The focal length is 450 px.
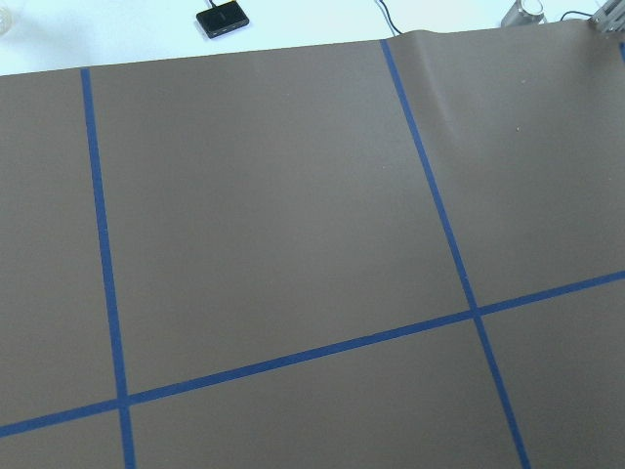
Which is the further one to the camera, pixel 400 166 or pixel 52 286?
pixel 400 166

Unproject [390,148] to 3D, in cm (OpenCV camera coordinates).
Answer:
(10.2, -11.6, 59.5)

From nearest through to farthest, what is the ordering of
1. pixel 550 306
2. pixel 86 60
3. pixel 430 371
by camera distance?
1. pixel 430 371
2. pixel 550 306
3. pixel 86 60

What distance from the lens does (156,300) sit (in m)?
0.489

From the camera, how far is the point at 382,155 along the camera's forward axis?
0.589 meters

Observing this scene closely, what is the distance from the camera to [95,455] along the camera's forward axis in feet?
1.432

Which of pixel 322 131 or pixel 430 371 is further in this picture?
pixel 322 131

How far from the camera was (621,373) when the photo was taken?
55.1 centimetres

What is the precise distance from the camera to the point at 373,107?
2.001 feet

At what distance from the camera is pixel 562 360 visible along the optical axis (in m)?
0.544

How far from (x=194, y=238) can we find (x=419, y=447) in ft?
1.103

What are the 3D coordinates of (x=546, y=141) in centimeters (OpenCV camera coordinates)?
(33.1, -13.5, 64.1)

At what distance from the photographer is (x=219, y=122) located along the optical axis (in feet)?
1.857

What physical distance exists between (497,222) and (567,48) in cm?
33.6

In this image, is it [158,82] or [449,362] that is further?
[158,82]

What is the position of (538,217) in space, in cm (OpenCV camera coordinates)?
(29.9, -2.5, 60.0)

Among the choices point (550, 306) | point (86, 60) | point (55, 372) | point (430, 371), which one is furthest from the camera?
point (86, 60)

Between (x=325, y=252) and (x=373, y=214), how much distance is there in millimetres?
80

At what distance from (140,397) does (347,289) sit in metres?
0.247

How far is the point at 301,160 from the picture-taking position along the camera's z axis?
0.568 meters

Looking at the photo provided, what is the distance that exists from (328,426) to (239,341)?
130mm

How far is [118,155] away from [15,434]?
307mm

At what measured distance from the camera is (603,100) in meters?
0.682
